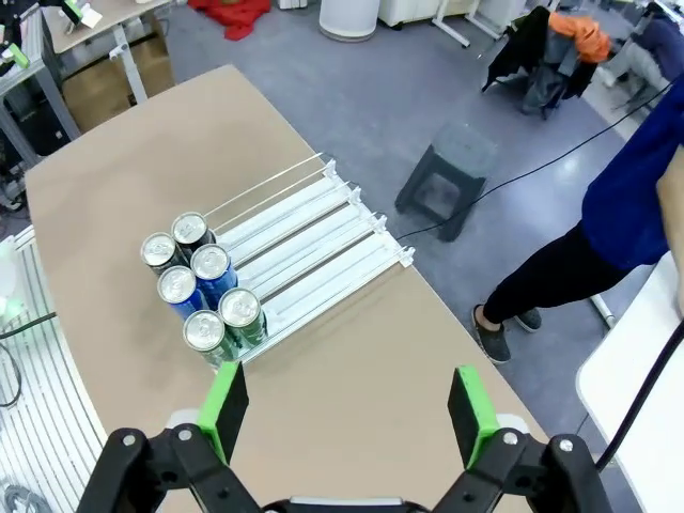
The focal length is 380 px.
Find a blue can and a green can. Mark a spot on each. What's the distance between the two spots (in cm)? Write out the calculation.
Blue can: pixel (212, 266), depth ≈ 48.2 cm
Green can: pixel (243, 315), depth ≈ 46.1 cm
Difference in the image plane ≈ 7.7 cm
Depth difference = 48.2 - 46.1 = 2.1 cm
Distance = √(difference in the image plane² + depth difference²) = √(7.7² + 2.1²) = 8.0 cm
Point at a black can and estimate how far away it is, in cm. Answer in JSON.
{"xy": [190, 232], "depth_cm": 51.6}
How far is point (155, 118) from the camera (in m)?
0.76
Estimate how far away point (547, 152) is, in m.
2.10
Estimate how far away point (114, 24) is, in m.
1.19
